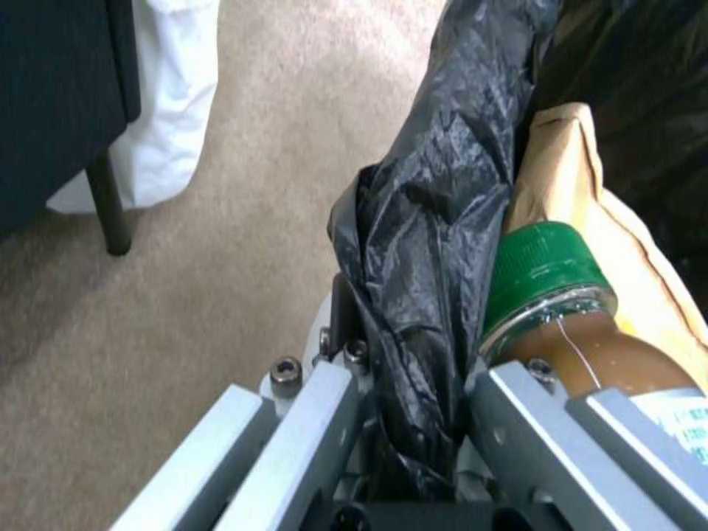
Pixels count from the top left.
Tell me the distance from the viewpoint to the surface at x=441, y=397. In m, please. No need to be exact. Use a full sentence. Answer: The depth at the surface at x=441, y=397 is 0.09 meters.
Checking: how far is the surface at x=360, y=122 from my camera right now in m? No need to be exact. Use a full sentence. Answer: The camera is separated from the surface at x=360, y=122 by 0.68 meters.
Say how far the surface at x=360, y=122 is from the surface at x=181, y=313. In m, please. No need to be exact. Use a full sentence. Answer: From the surface at x=360, y=122 to the surface at x=181, y=313 it is 0.41 meters.
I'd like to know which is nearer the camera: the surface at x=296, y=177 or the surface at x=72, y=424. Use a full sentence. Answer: Depth-wise, of the surface at x=296, y=177 and the surface at x=72, y=424, the nearer is the surface at x=72, y=424.
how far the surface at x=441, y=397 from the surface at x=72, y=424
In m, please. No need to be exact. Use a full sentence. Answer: The distance from the surface at x=441, y=397 to the surface at x=72, y=424 is 0.45 meters.
